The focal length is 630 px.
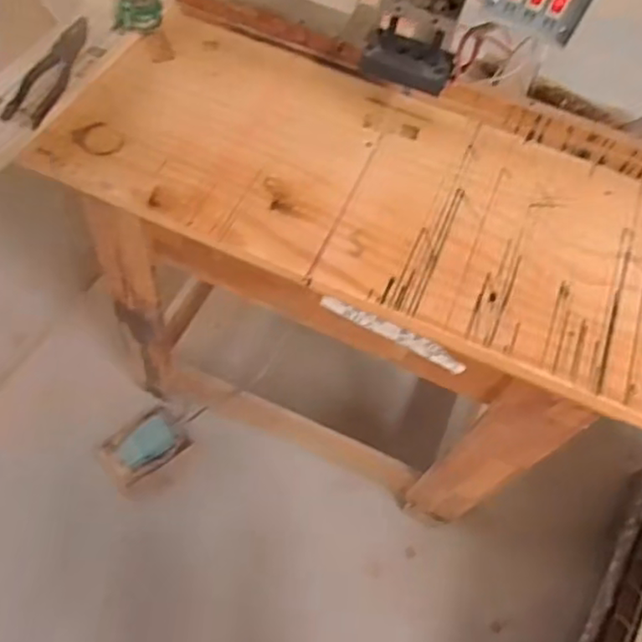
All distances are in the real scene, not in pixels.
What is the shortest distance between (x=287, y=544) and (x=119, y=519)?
358 mm

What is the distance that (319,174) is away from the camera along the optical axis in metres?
0.727

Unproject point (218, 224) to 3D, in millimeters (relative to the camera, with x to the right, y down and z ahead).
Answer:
(-112, -105, 676)

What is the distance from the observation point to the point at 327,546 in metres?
1.333

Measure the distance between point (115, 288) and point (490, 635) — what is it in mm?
974

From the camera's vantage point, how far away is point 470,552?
51.44 inches

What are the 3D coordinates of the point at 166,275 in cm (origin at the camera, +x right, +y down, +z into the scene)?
(-33.0, -9.7, 132.3)

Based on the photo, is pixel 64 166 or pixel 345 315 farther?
pixel 345 315

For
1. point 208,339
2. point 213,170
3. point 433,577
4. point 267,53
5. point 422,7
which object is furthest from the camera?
point 208,339

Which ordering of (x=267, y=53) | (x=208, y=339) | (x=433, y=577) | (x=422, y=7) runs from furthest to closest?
(x=208, y=339) → (x=433, y=577) → (x=267, y=53) → (x=422, y=7)

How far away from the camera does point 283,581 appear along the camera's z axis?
1.312 meters

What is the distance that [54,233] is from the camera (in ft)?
4.479

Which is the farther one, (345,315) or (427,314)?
(345,315)

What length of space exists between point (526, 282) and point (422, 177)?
172 mm

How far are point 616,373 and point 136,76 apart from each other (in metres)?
0.640

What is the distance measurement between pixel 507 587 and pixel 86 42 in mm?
1226

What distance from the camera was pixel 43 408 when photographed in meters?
1.364

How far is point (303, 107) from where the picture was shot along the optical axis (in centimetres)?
77.5

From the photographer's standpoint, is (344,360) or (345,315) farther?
(344,360)

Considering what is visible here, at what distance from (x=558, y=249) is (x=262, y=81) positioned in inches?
16.18

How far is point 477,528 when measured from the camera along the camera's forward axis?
132.4cm

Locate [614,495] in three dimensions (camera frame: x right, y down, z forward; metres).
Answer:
(0.639, 0.381, 1.422)

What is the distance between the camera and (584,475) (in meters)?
1.481
